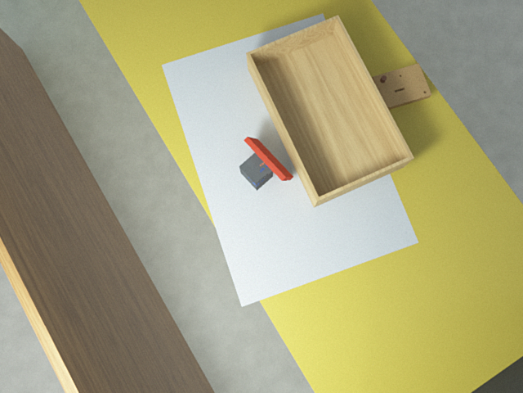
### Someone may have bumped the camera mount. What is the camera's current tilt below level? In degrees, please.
78 degrees

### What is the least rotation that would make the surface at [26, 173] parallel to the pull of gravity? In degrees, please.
0 degrees

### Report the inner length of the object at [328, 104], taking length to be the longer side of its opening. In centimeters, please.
36 cm

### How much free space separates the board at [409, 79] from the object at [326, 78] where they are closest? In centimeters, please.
2 cm

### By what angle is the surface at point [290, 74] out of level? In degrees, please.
0 degrees

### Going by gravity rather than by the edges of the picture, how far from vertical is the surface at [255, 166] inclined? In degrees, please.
90 degrees

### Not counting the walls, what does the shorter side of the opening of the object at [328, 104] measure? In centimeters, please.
21 cm

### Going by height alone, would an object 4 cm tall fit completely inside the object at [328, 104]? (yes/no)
yes

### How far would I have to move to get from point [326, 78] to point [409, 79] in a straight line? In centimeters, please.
19 cm

